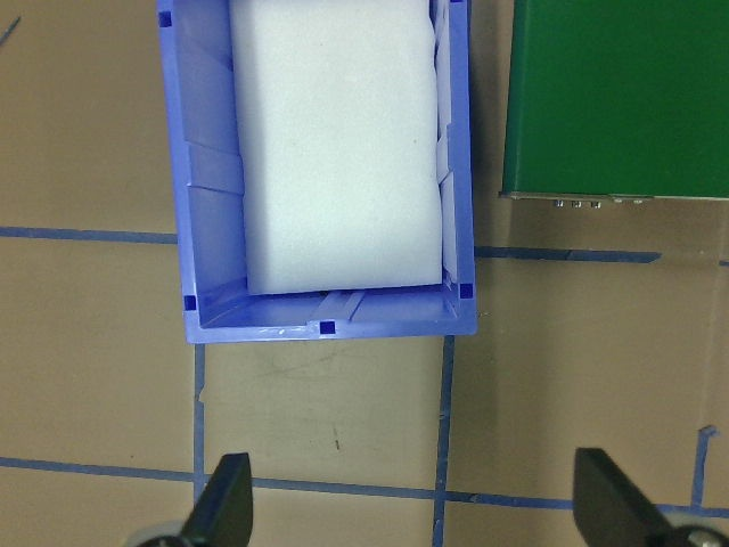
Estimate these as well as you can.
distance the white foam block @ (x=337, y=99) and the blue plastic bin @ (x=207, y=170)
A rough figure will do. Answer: ~130 millimetres
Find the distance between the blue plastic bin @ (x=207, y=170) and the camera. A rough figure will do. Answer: ~389 millimetres
